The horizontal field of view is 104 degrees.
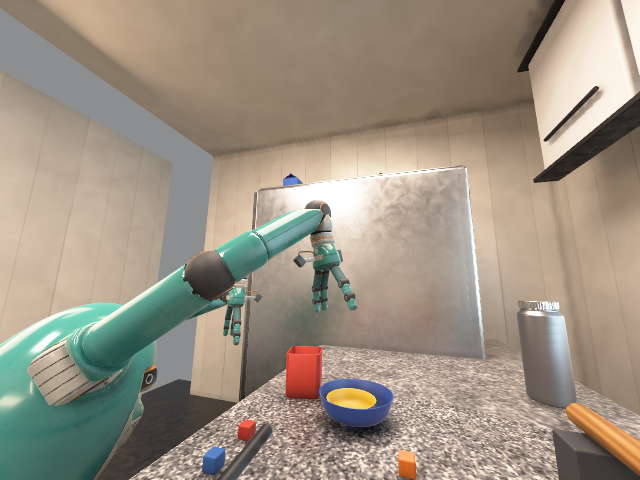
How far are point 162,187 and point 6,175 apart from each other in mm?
1471

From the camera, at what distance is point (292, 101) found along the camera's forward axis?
7.683ft

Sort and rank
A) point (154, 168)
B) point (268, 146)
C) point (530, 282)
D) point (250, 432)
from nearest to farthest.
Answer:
1. point (250, 432)
2. point (530, 282)
3. point (268, 146)
4. point (154, 168)

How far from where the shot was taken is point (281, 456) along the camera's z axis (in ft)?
1.551

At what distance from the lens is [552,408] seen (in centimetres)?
68.0

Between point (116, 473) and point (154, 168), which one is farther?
point (154, 168)

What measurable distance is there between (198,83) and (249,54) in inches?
22.97

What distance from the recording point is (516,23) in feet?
5.335

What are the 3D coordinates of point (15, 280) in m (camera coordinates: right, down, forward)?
(-2.571, 0.342, 2.129)

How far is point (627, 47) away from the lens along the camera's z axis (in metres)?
1.050

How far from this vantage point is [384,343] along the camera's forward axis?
4.207 feet

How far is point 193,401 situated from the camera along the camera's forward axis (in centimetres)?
266.6

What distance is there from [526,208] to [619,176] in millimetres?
685

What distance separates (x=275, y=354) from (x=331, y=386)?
2.816 ft

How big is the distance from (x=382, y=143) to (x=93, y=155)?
10.186 ft

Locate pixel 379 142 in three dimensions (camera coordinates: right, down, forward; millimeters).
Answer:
(634, -1038, 2686)

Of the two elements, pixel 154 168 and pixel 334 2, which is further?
pixel 154 168

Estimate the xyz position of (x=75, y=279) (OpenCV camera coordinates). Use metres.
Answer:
(-2.444, 0.395, 2.521)

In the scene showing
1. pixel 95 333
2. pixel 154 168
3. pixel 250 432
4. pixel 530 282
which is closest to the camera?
pixel 95 333

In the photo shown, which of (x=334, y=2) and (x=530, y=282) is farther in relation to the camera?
(x=530, y=282)

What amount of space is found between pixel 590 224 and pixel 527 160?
77.7cm

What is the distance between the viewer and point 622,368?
5.022 feet

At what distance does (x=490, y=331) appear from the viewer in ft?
6.866
